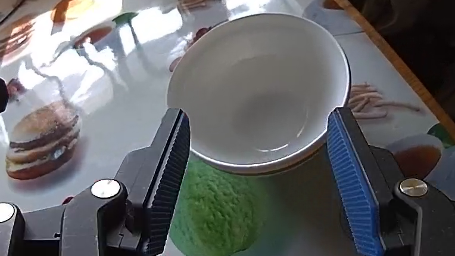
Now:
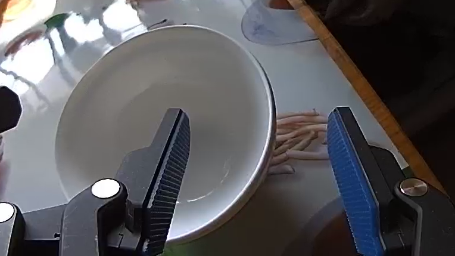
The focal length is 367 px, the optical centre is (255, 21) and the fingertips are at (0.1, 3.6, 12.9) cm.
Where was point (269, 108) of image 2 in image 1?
[346, 77]
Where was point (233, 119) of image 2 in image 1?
[306, 87]
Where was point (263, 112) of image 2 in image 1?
[339, 80]
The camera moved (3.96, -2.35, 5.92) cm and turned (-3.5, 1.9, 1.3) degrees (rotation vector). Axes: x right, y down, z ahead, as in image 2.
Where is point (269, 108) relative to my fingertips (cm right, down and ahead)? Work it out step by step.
Same point in image 1: (346, 77)
Lens distortion: small
Without the rotation = (346, 77) rotated by (3.5, -1.9, -1.3) degrees = (334, 52)
Shift in x = 334 - 269 = 65 px
Pixels from centre = 334 - 255 = 79 px
Depth = (focal length × move right - pixels from centre × move ahead) / shift = (367 × 3.96 - 79 × 5.92) / 65 = (1453.32 - 467.68) / 65 = 985.64 / 65 = 15.2 cm
Right of the camera = (x - centre x) × depth / focal length = (269 - 255) × 15.2 / 367 = 0.6 cm
Down from the camera = (y - centre y) × depth / focal length = (108 - 21) × 15.2 / 367 = 3.6 cm
From the fingertips = (right, down, depth) - fingertips = (0.6, 3.6, 15.2) - (0.1, 3.6, 12.9) = (0.5, 0.0, 2.3) cm
Would closing now pinch that exact spot? no
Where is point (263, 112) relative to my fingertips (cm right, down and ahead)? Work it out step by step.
Same point in image 1: (339, 80)
Lens distortion: small
Without the rotation = (339, 80) rotated by (3.5, -1.9, -1.3) degrees = (327, 55)
Shift in x = 327 - 263 = 64 px
Pixels from centre = 327 - 255 = 72 px
Depth = (focal length × move right - pixels from centre × move ahead) / shift = (367 × 3.96 - 72 × 5.92) / 64 = (1453.32 - 426.24) / 64 = 1027.08 / 64 = 16.0 cm
Right of the camera = (x - centre x) × depth / focal length = (263 - 255) × 16.0 / 367 = 0.3 cm
Down from the camera = (y - centre y) × depth / focal length = (112 - 21) × 16.0 / 367 = 4.0 cm
From the fingertips = (right, down, depth) - fingertips = (0.3, 4.0, 16.0) - (0.1, 3.6, 12.9) = (0.2, 0.4, 3.1) cm
Would closing now pinch that exact spot? no
